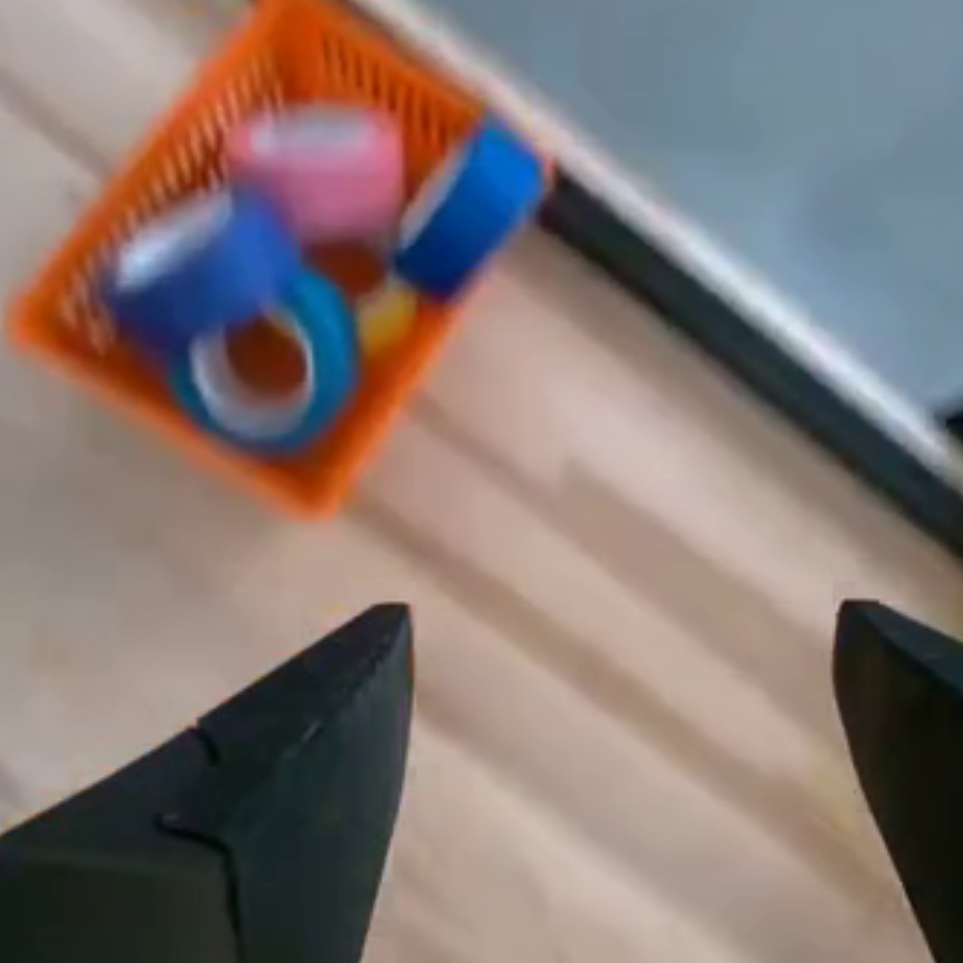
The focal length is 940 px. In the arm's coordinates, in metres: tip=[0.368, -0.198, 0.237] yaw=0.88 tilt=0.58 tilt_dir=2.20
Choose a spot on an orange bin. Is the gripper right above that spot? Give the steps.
Orange bin: pixel (305, 56)
Where the gripper would land: (469, 662)
Error right in the picture ~ -0.067 m
Error up in the picture ~ 0.209 m
Picture right, in the arm's axes = (cos(yaw), sin(yaw)) = (cos(0.88), sin(0.88)) = (0.637, 0.771)
Picture up, in the arm's axes = (-sin(yaw), cos(yaw)) = (-0.771, 0.637)
Move = error right * picture right + error up * picture up = -0.067 * (0.637, 0.771) + 0.209 * (-0.771, 0.637) = (-0.204, 0.081) m
New position = tip + move = (0.368, -0.198) + (-0.204, 0.081) = (0.164, -0.117) m
Length of the move = sqrt((-0.204)**2 + 0.081**2) = 0.219 m
Lined up (within 0.02 m)? 0.219 >= 0.02, so no
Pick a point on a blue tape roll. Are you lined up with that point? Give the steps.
Blue tape roll: pixel (469, 206)
Where the gripper would land: (469, 662)
Error right in the picture ~ -0.010 m
Error up in the picture ~ 0.137 m
Picture right, in the arm's axes = (cos(yaw), sin(yaw)) = (cos(0.88), sin(0.88)) = (0.637, 0.771)
Picture up, in the arm's axes = (-sin(yaw), cos(yaw)) = (-0.771, 0.637)
Move = error right * picture right + error up * picture up = -0.010 * (0.637, 0.771) + 0.137 * (-0.771, 0.637) = (-0.112, 0.080) m
New position = tip + move = (0.368, -0.198) + (-0.112, 0.080) = (0.256, -0.118) m
Length of the move = sqrt((-0.112)**2 + 0.080**2) = 0.138 m
Lined up (within 0.02 m)? 0.138 >= 0.02, so no
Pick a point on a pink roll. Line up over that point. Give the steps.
Pink roll: pixel (316, 154)
Where the gripper would land: (469, 662)
Error right in the picture ~ -0.060 m
Error up in the picture ~ 0.163 m
Picture right, in the arm's axes = (cos(yaw), sin(yaw)) = (cos(0.88), sin(0.88)) = (0.637, 0.771)
Picture up, in the arm's axes = (-sin(yaw), cos(yaw)) = (-0.771, 0.637)
Move = error right * picture right + error up * picture up = -0.060 * (0.637, 0.771) + 0.163 * (-0.771, 0.637) = (-0.164, 0.058) m
New position = tip + move = (0.368, -0.198) + (-0.164, 0.058) = (0.204, -0.140) m
Length of the move = sqrt((-0.164)**2 + 0.058**2) = 0.174 m
Lined up already (within 0.02 m)? 0.174 >= 0.02, so no
